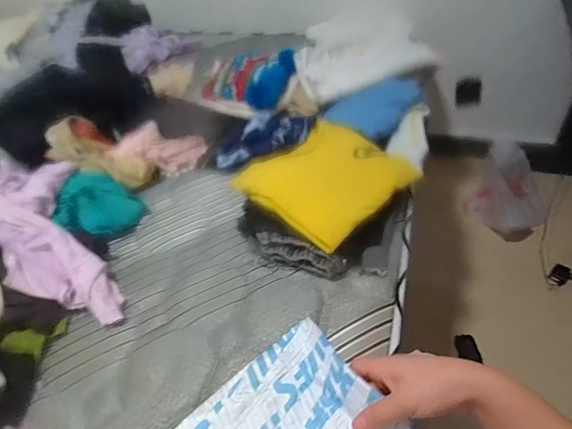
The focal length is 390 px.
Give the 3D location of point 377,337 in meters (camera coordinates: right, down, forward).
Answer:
(0.127, 0.171, 0.539)

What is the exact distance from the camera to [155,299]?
1.993ft

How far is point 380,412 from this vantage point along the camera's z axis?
39.0cm

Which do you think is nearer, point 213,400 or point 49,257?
point 213,400

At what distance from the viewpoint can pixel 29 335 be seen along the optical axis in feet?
1.845

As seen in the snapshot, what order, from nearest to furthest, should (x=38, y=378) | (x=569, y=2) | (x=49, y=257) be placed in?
1. (x=38, y=378)
2. (x=49, y=257)
3. (x=569, y=2)

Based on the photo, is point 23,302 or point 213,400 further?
point 23,302

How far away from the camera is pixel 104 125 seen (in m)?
0.959

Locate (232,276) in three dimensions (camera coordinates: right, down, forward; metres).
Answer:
(-0.083, 0.098, 0.622)

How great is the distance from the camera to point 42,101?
89.8cm

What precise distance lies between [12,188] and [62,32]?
2.843ft

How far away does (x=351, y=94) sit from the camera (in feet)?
2.972

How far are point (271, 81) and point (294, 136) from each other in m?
0.194

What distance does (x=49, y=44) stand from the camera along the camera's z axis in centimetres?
130.0

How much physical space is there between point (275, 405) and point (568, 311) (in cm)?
94.7

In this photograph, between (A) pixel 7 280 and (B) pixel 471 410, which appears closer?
(B) pixel 471 410

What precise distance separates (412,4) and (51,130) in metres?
1.531

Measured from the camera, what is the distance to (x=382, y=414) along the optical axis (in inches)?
15.26

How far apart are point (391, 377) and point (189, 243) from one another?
41.3 centimetres

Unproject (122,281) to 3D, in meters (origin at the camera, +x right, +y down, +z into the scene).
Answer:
(-0.261, 0.107, 0.642)

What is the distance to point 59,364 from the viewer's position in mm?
552

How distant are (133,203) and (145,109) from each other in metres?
0.331

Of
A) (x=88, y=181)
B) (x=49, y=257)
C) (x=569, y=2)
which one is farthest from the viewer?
(x=569, y=2)
